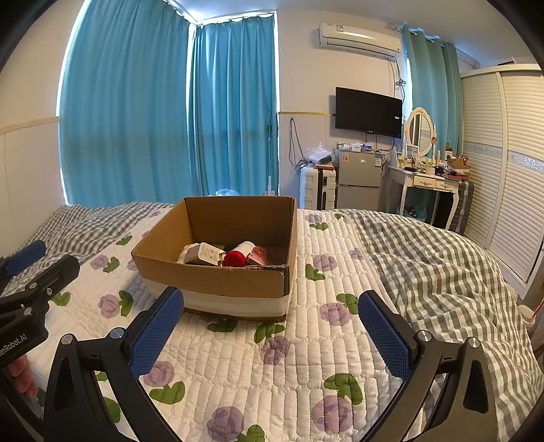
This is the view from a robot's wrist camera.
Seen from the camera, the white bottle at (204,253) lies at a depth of 30.9 cm.
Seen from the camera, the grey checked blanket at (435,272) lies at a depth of 25.4 cm.
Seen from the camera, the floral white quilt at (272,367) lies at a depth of 21.3 cm.
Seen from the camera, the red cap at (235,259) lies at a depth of 31.8 cm.
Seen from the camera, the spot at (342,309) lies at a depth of 26.9 cm.
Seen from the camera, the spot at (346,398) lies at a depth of 15.2 cm.
